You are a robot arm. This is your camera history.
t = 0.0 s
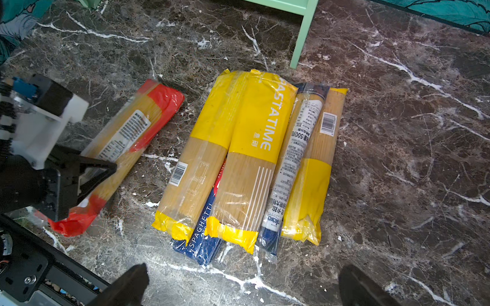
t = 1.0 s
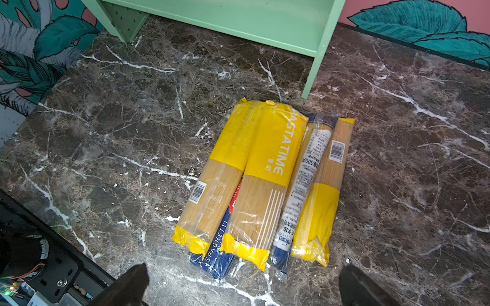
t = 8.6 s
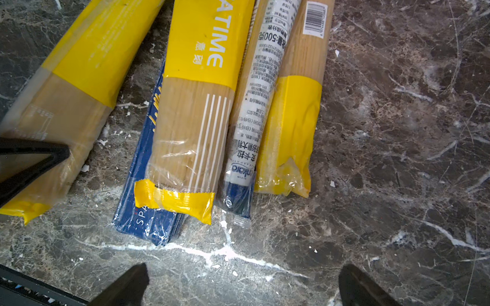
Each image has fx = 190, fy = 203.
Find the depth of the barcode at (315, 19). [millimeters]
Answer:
229
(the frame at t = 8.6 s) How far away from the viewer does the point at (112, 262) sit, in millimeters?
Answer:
234
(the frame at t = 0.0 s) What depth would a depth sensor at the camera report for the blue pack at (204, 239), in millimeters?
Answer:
292
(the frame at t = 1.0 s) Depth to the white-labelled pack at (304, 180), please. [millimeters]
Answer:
329
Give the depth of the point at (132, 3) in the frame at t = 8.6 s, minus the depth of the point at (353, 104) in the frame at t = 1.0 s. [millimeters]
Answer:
-202
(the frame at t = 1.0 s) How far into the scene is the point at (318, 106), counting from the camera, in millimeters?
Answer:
435
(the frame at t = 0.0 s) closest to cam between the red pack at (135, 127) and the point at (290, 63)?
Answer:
red pack at (135, 127)
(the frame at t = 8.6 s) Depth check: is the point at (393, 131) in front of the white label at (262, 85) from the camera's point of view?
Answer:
no
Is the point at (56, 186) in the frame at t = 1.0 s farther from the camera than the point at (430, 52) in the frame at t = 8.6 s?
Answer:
yes
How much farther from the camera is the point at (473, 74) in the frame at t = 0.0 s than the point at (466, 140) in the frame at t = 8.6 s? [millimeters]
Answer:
149
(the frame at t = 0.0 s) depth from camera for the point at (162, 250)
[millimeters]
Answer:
321
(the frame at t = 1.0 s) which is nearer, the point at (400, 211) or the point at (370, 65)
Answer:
point at (400, 211)
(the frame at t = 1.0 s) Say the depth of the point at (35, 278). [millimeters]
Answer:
342
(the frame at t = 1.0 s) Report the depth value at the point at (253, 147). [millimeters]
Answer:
358
